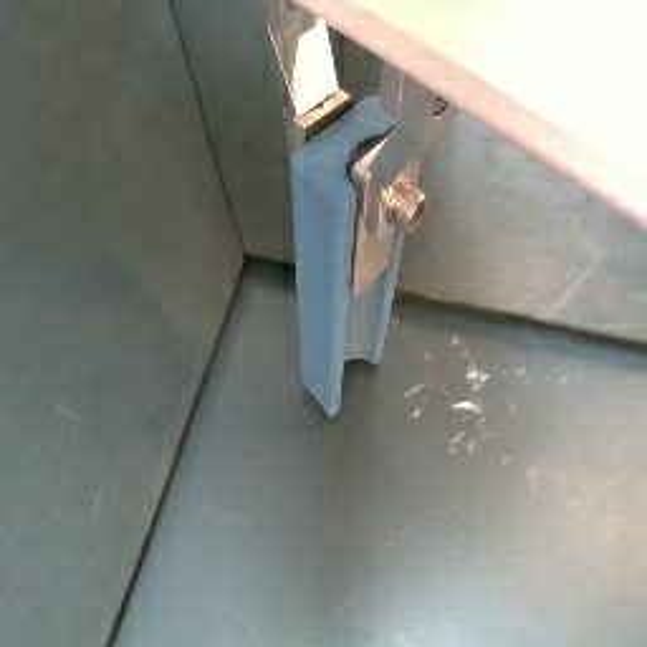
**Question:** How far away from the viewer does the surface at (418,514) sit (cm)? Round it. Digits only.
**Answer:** 17

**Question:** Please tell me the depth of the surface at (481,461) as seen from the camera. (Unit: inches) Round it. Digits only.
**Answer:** 7

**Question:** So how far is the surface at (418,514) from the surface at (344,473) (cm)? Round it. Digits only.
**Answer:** 3

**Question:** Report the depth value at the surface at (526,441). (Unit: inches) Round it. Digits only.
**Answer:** 7

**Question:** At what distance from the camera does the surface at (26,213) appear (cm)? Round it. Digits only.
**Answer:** 15

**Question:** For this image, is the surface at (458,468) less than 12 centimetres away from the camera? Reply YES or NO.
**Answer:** NO.

